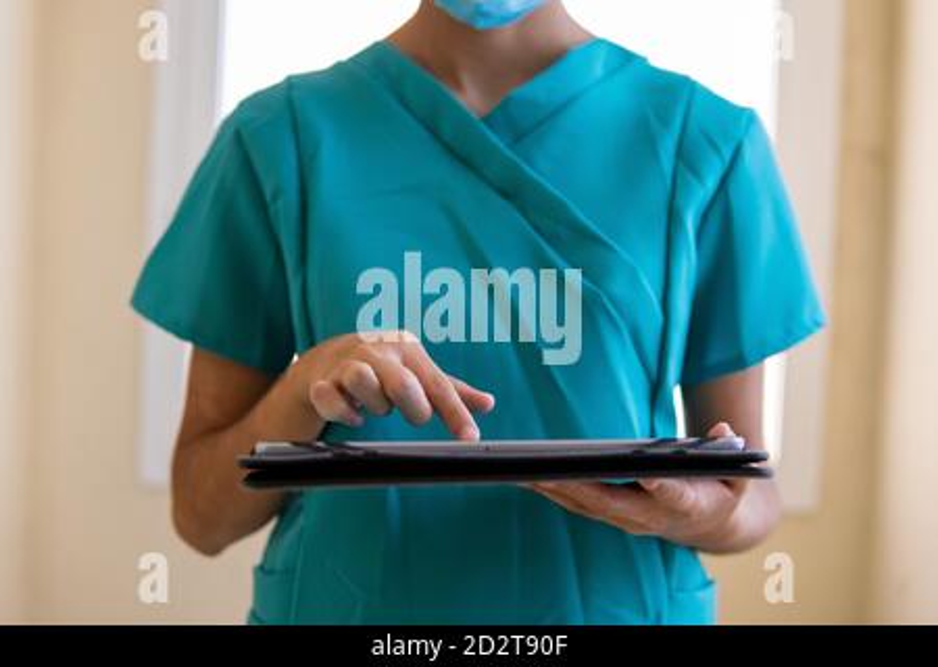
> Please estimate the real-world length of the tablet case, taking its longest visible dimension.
27.4 cm.
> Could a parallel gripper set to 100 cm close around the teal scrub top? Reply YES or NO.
YES.
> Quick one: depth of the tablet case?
102.4 cm.
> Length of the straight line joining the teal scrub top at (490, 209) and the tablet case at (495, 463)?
26.7 cm.
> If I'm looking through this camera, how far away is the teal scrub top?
124.7 cm.
